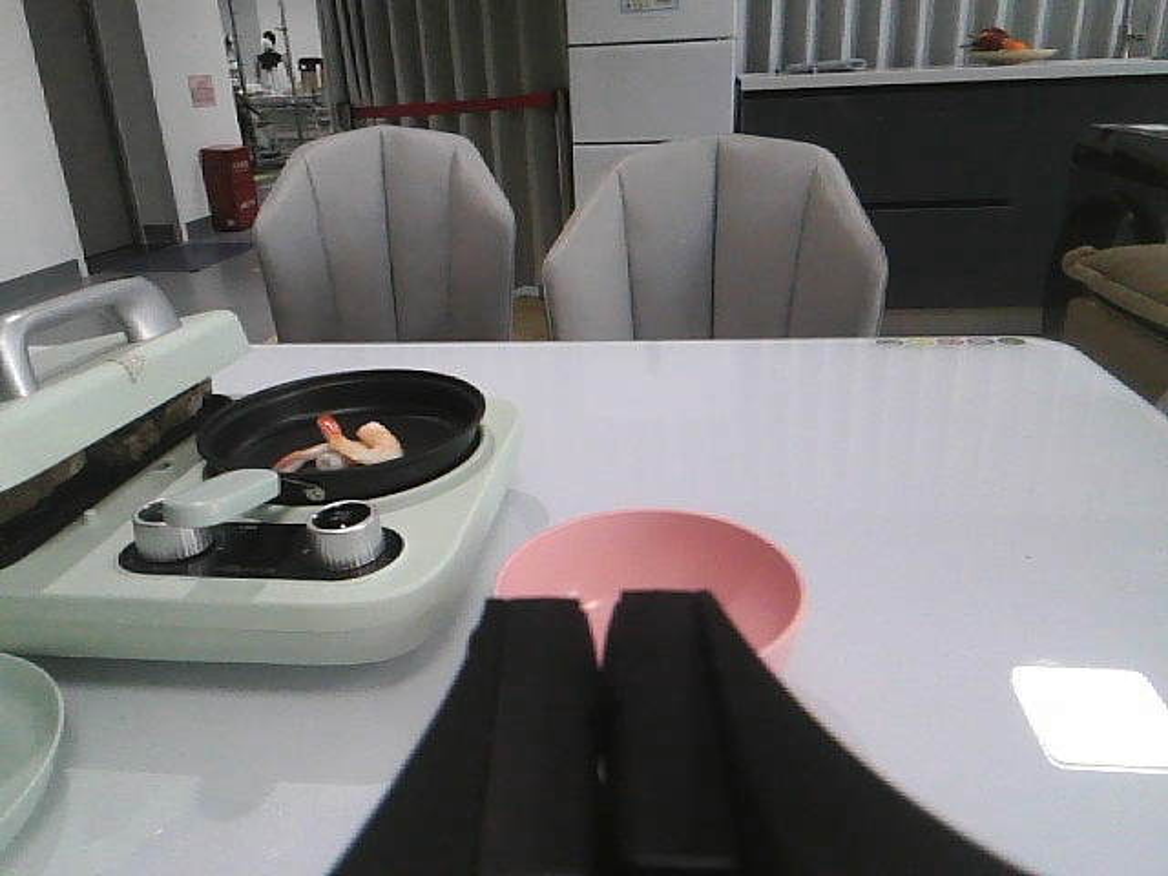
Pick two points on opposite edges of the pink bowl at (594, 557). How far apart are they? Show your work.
Real size ≈ 13.5 cm
Opposite edges: (502, 569), (802, 597)
Size in pixels = √((802 - 502)² + (597 - 569)²) = 301 px
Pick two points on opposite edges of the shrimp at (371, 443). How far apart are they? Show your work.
Real size ≈ 4.2 cm
Opposite edges: (326, 436), (402, 448)
Size in pixels = √((402 - 326)² + (448 - 436)²) = 77 px
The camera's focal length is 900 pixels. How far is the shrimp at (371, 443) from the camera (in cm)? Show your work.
Depth = focal length · real size / size in pixels = 900 · 4.2 / 77 = 49.1 cm
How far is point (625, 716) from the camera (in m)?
0.089
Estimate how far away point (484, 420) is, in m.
0.568
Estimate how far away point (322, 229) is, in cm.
175.9
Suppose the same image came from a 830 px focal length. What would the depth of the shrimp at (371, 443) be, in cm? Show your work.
Depth = focal length · real size / size in pixels = 830 · 4.2 / 77 = 45.3 cm
